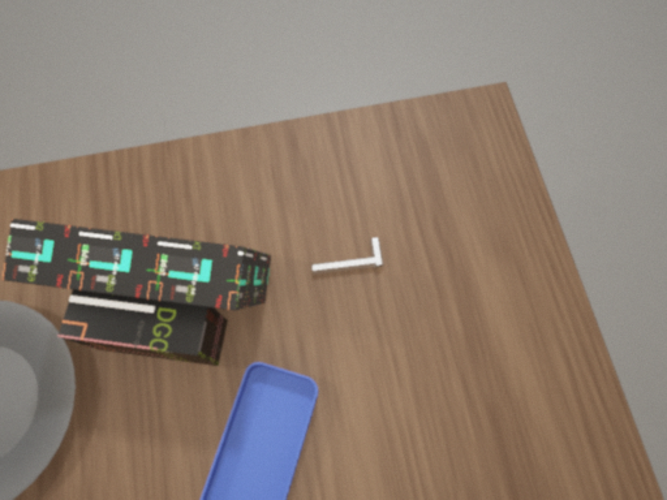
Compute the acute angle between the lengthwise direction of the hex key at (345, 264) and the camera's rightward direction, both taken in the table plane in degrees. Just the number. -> 7
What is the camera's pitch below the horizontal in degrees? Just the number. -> 70
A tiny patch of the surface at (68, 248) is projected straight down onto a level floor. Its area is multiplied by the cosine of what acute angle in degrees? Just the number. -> 16
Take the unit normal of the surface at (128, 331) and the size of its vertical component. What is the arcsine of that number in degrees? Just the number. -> 90
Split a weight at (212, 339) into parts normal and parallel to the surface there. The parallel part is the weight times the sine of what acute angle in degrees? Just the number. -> 90
